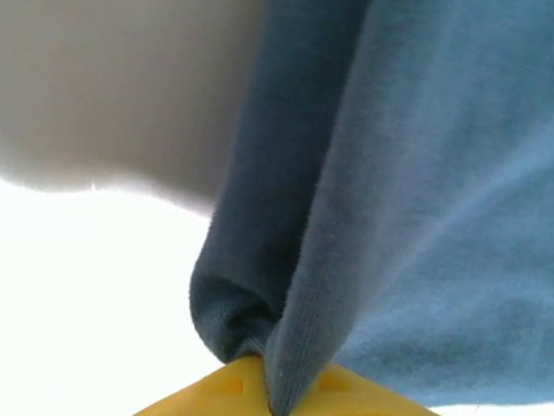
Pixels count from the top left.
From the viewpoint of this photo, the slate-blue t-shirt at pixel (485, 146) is 5.1in away.
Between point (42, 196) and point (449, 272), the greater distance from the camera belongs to point (449, 272).
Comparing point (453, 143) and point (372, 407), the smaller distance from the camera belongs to point (372, 407).
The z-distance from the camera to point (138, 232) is 4.6in.
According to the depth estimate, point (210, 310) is 4.1in from the camera.
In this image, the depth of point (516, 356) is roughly 7.2in.
